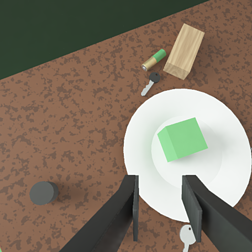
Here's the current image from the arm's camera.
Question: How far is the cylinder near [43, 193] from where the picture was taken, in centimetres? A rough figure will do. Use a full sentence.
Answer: In this image, the depth of the cylinder near [43, 193] is roughly 28 centimeters.

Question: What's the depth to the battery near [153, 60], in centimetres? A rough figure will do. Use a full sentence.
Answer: The camera is separated from the battery near [153, 60] by 37 centimeters.

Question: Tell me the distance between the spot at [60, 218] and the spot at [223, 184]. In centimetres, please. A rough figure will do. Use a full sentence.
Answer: Measured point to point, the spot at [60, 218] and the spot at [223, 184] are 25 centimeters apart.

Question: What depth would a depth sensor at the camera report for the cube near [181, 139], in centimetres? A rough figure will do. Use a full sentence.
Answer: The z-distance from the camera to the cube near [181, 139] is 30 centimeters.

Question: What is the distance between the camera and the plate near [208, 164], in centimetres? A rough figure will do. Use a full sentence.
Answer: The plate near [208, 164] sits 34 centimeters from the camera.

